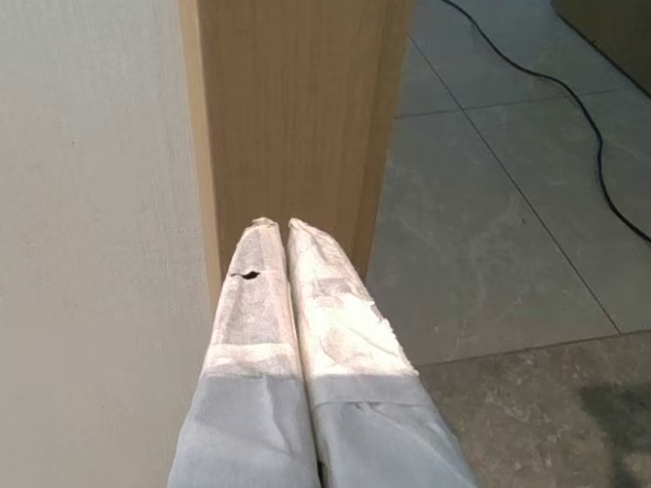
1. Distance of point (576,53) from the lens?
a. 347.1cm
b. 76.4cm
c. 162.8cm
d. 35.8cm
c.
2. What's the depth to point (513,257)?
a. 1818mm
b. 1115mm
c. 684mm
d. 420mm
b.
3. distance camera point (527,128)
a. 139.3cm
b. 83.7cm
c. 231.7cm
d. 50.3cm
a.
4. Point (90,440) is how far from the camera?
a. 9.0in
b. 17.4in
b.
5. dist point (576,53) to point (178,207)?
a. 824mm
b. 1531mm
b.
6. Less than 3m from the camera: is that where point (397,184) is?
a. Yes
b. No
a.
